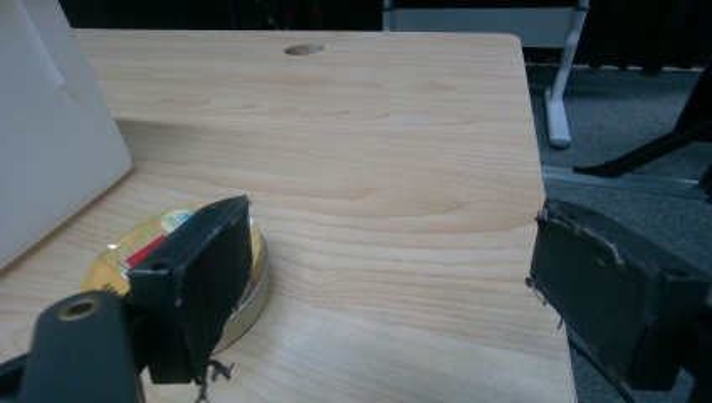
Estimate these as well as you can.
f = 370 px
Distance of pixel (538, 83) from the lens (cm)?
~181.2 centimetres
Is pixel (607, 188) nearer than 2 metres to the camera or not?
Yes
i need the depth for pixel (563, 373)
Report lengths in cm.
~12.4 centimetres
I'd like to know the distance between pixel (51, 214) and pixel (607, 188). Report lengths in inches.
~54.1 inches
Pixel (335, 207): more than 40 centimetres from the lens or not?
No
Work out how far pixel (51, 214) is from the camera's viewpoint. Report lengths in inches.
~7.6 inches
